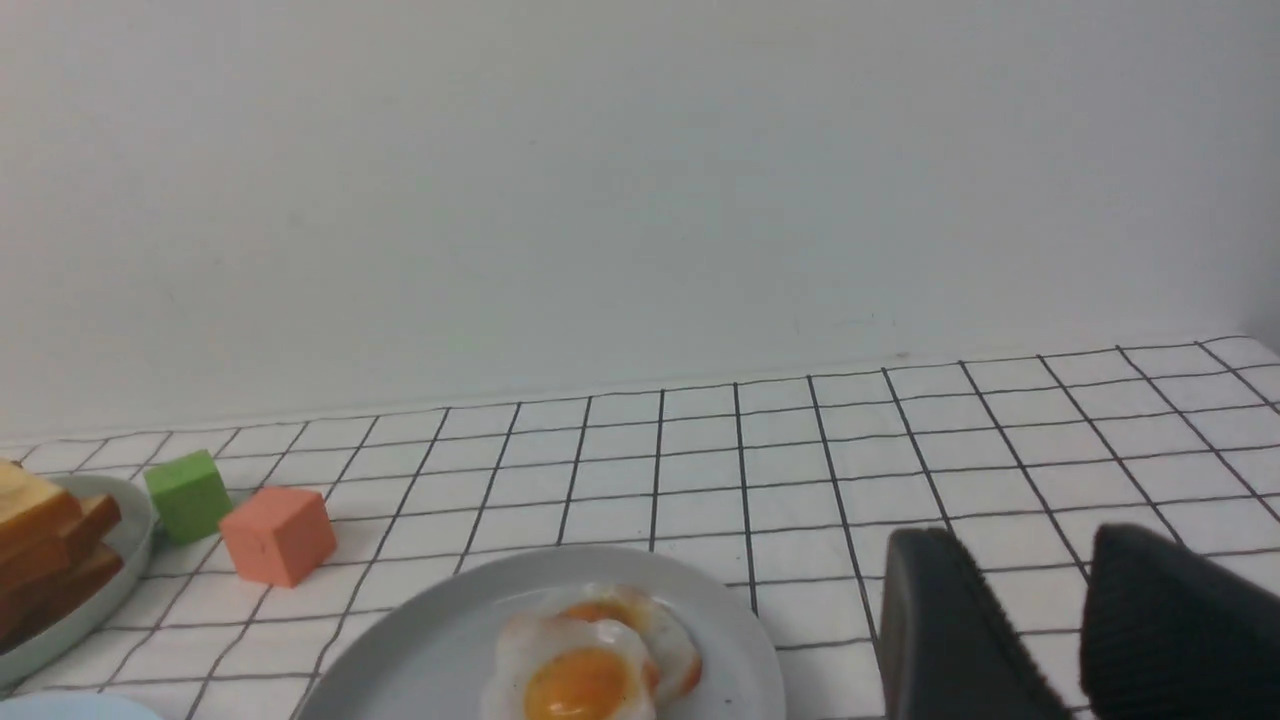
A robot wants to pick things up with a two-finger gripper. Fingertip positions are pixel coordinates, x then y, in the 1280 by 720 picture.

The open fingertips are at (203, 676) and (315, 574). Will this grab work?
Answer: No

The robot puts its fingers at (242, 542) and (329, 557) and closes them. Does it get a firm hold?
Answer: Yes

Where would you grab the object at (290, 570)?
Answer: [[260, 597], [345, 512]]

